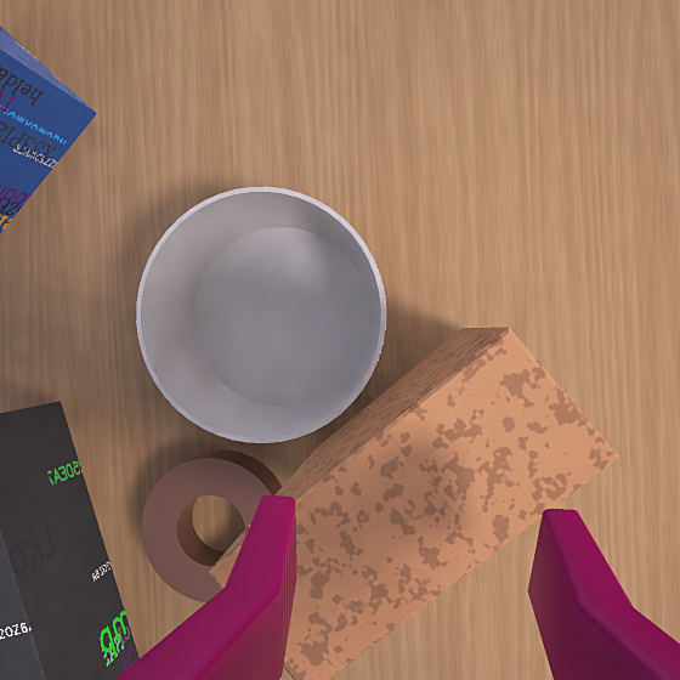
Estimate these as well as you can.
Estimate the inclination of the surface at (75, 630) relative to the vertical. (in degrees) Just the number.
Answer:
0
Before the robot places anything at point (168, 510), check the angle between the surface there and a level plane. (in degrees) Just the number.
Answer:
0
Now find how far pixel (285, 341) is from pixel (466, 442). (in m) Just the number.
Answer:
0.16
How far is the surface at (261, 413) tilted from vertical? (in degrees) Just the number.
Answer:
20
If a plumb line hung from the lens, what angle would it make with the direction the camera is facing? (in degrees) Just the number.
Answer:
8
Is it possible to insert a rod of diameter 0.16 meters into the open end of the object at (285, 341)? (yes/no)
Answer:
no
